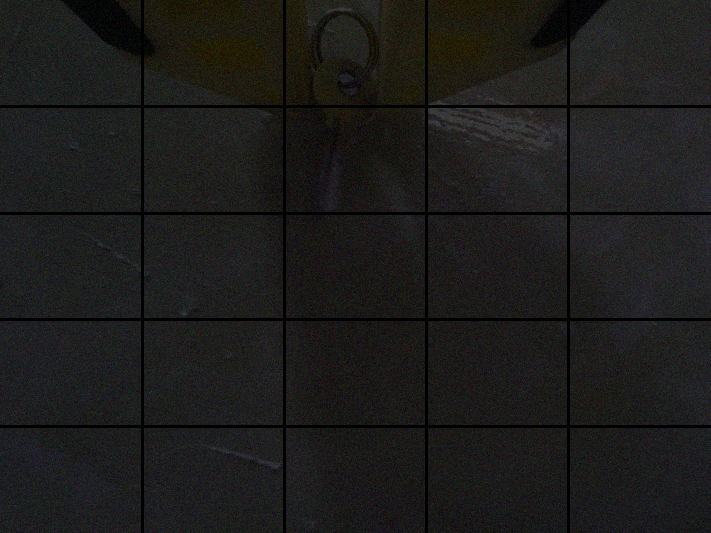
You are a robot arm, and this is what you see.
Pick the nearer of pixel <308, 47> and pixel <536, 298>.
pixel <308, 47>

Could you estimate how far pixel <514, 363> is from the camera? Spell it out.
ten centimetres

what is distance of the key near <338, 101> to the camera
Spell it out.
nine centimetres

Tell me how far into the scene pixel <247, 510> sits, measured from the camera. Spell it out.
nine centimetres

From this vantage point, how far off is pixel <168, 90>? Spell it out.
nine centimetres

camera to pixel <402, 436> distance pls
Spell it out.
ten centimetres

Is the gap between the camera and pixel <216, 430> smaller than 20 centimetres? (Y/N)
Y

